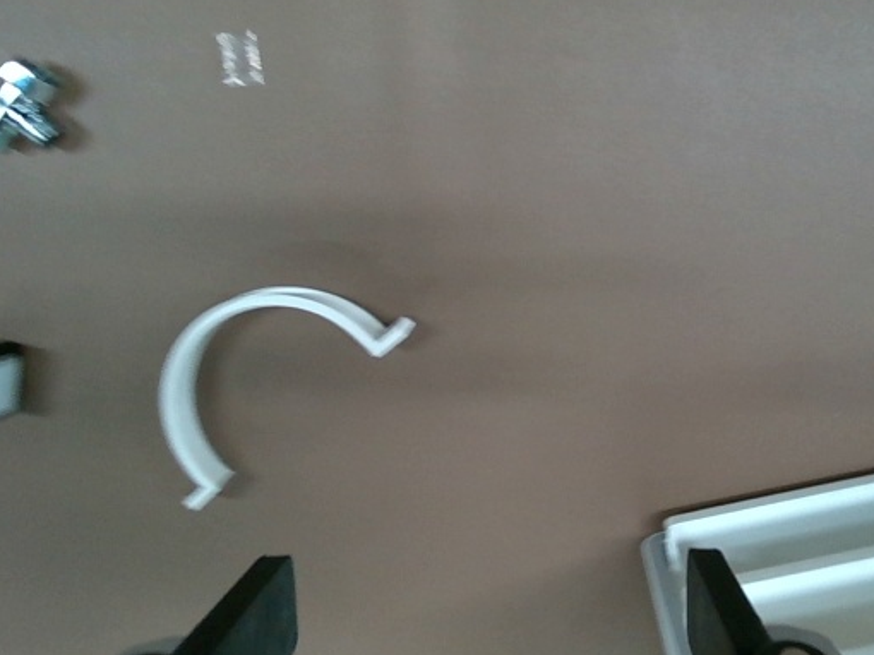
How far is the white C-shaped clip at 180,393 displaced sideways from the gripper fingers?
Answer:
Just about 0.227 metres left.
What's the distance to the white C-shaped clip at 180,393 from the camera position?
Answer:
0.439 metres from the camera.
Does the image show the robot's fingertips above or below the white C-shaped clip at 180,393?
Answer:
The robot's fingertips appear below the white C-shaped clip at 180,393 in the image.
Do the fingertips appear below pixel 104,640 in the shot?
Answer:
No.
